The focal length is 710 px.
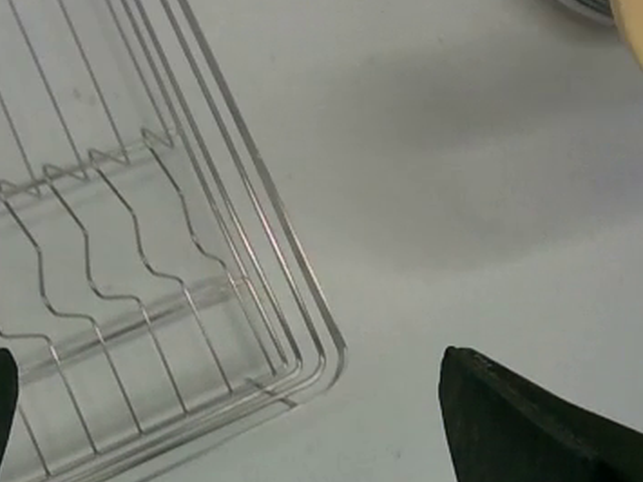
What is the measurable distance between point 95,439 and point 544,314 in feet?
1.054

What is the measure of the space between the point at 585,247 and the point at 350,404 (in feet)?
0.703

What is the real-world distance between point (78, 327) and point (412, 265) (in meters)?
0.231

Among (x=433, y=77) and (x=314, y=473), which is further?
(x=433, y=77)

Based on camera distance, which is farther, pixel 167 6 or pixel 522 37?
pixel 522 37

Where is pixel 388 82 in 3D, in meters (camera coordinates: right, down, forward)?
(0.048, -0.116, 0.537)

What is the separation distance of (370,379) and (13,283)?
9.55 inches

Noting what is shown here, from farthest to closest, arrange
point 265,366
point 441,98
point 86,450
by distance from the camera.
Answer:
point 441,98 > point 265,366 > point 86,450

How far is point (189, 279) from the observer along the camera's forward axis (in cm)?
46.5

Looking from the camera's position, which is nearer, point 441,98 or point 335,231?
point 335,231

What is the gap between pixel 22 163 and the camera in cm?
45.8

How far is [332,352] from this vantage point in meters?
0.476

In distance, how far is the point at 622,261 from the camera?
543 mm

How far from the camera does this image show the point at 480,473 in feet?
0.413

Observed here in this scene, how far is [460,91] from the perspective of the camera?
54.9 cm

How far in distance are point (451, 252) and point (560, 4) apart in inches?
9.07

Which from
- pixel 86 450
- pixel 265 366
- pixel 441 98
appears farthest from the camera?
pixel 441 98

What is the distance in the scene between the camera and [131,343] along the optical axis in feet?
1.461

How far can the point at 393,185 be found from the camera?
0.517 metres

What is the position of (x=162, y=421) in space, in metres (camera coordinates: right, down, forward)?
(-0.102, 0.115, 0.438)

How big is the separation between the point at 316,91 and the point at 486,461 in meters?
0.425

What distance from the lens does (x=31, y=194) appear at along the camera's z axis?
1.491 ft

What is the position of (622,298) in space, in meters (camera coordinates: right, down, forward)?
(0.218, 0.042, 0.535)
